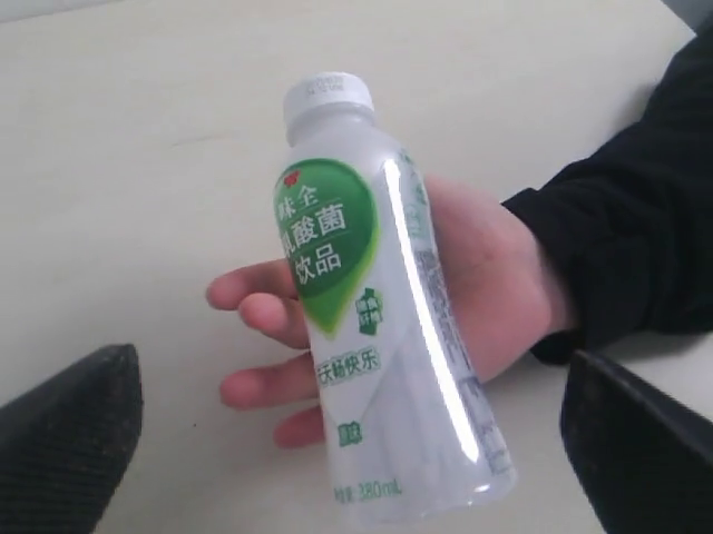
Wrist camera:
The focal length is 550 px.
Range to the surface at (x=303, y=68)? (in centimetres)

39.0 cm.

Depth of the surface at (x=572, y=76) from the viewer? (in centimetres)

43.3 cm.

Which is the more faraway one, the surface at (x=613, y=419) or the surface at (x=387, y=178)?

The surface at (x=387, y=178).

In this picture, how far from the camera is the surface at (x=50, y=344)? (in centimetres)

27.6 cm.

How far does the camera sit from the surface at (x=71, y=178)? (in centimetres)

32.0 cm.

